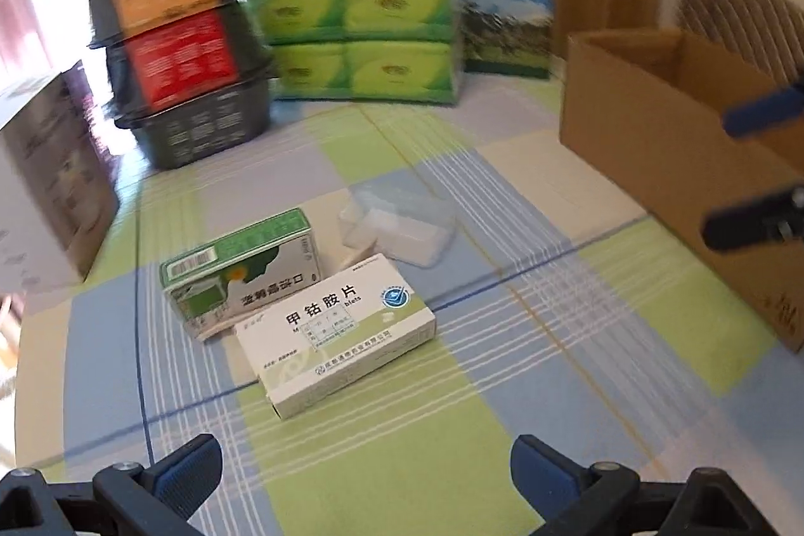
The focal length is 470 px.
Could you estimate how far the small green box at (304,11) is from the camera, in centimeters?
48.1 cm.
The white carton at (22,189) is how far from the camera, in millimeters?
About 314 mm.
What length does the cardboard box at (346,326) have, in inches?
My estimate is 4.7 in.
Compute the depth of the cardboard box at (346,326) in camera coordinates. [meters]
Depth: 0.311 m.
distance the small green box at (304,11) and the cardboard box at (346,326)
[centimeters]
Estimated: 42.2 cm.
